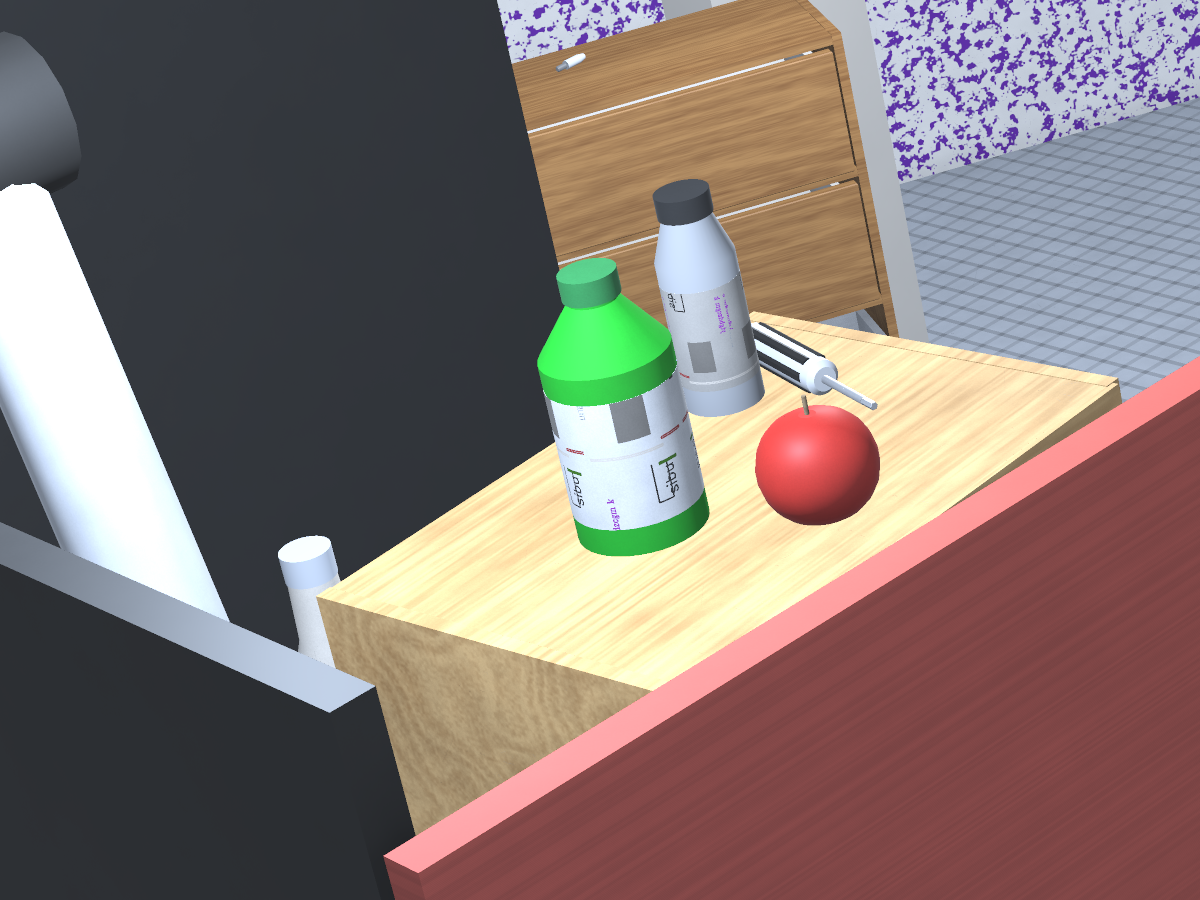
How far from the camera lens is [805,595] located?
1799mm

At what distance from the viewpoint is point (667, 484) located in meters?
1.861

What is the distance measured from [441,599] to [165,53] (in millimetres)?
630

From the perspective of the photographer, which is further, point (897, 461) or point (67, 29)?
point (67, 29)

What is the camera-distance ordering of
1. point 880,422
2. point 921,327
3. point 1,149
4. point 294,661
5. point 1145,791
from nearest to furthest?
point 294,661
point 1145,791
point 1,149
point 880,422
point 921,327

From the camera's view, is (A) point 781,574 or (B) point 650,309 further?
(B) point 650,309

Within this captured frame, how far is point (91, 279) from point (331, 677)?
1.123 meters

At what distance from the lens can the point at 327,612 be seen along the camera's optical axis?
1904 millimetres

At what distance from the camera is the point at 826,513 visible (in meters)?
1.837

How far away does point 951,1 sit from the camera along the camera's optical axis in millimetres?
4771

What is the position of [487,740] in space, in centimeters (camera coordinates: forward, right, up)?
(185.7, -5.5, -14.3)

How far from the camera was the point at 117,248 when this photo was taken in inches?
93.94

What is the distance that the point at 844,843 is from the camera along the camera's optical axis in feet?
4.605

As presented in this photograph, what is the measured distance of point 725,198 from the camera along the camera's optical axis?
11.358ft

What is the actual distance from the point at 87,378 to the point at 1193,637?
23.23 inches

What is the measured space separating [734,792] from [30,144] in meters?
0.609

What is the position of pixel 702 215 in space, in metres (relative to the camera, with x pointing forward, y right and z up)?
(1.957, 0.053, 0.122)
